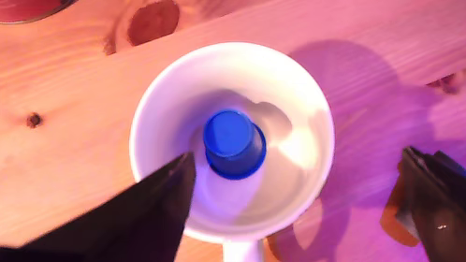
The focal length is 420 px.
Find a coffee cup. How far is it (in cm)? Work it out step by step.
Pixel: (299, 94)
Opposite edges: (172, 64), (296, 218)
Span in the image = √((296 − 172)² + (218 − 64)²) = 198 px
Actual span ≈ 8.2 cm
Depth = focal length × actual span / span in the image = 420 × 8.2 / 198 = 17.4 cm
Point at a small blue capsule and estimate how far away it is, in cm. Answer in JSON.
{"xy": [232, 144], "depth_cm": 20.0}
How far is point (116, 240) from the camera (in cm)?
8.2
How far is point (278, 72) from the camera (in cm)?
18.9
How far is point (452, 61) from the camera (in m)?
0.268
